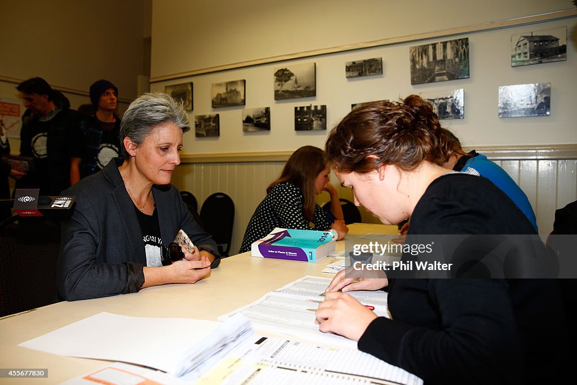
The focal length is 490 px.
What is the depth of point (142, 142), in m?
1.497
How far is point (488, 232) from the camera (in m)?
0.824
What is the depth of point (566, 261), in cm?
134.0
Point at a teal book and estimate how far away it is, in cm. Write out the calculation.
Pixel: (295, 244)
Opposite edges: (251, 246), (336, 242)
Span in pixels = √((336 − 251)² + (246 − 242)²) = 85 px
Real span ≈ 30.2 cm
Distance from the camera = focal length × real span ÷ span in pixels = 490 × 30.2 ÷ 85 = 174.1 cm
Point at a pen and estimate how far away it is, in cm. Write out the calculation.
Pixel: (319, 302)
Opposite edges: (307, 301), (374, 307)
Span in pixels = √((374 − 307)² + (307 − 301)²) = 67 px
Real span ≈ 15.3 cm
Distance from the camera = focal length × real span ÷ span in pixels = 490 × 15.3 ÷ 67 = 111.9 cm
